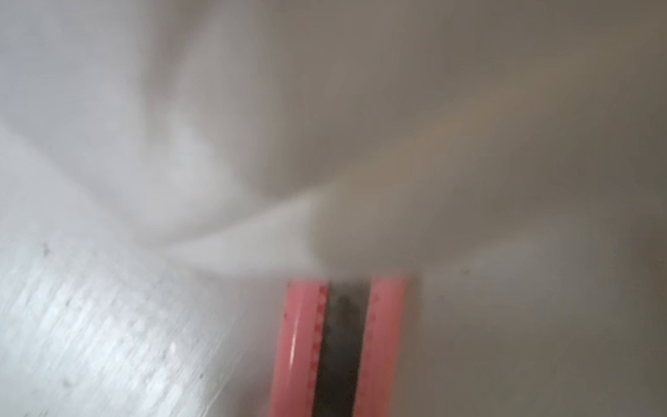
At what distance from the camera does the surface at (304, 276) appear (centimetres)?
Approx. 11.0 centimetres.

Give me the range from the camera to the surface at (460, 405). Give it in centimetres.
Approx. 11.7 centimetres.

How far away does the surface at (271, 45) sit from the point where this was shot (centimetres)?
Approx. 10.6 centimetres.

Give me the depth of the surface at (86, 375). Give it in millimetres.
Approx. 101 millimetres.

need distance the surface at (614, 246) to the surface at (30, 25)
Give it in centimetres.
Approx. 15.2 centimetres.

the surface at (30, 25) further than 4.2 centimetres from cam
Yes.

